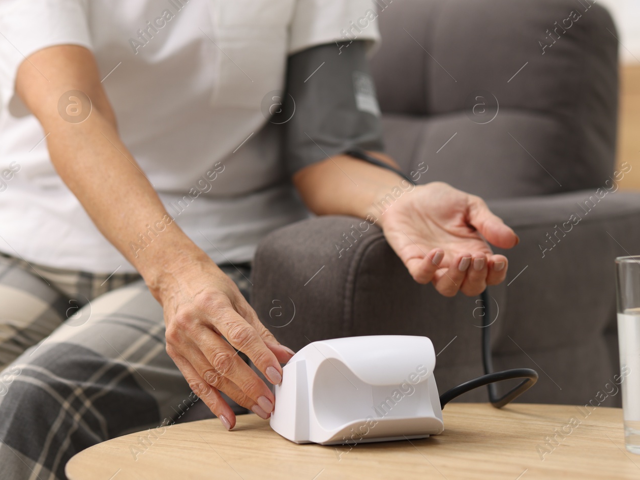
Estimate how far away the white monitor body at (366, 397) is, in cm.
161.9
